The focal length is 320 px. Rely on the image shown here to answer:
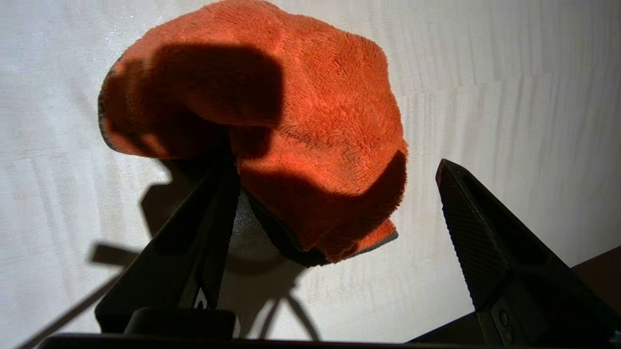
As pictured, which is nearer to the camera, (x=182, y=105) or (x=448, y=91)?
(x=182, y=105)

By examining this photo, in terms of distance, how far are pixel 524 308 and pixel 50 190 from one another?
19.7cm

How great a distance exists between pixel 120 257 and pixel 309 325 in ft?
0.440

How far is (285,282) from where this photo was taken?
8.48 inches

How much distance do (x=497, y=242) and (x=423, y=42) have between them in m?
0.178

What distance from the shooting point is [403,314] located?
26.4cm

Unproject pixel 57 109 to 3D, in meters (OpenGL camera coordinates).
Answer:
(-0.120, 0.033, -0.149)

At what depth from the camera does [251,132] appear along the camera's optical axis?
138mm

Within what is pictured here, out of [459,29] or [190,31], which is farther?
[459,29]

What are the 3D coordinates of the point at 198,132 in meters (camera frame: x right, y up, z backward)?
(-0.053, 0.022, -0.148)

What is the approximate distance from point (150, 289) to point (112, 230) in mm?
127

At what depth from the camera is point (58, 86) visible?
0.148 meters

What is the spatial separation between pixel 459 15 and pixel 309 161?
17.4 cm

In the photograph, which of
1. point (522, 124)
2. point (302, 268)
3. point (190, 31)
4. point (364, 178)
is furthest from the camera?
point (522, 124)

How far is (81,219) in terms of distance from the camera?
0.532ft

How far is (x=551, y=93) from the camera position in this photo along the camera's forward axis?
27.9 centimetres

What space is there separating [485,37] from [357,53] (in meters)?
0.160

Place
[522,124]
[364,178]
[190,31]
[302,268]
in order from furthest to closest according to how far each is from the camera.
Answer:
[522,124] → [302,268] → [364,178] → [190,31]

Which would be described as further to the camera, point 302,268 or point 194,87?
point 302,268

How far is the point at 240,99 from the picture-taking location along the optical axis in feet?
0.415

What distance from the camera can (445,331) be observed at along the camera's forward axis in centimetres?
28.3

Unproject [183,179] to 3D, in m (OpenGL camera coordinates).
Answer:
(-0.071, 0.000, -0.177)

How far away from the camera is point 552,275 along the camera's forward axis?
7.2 centimetres
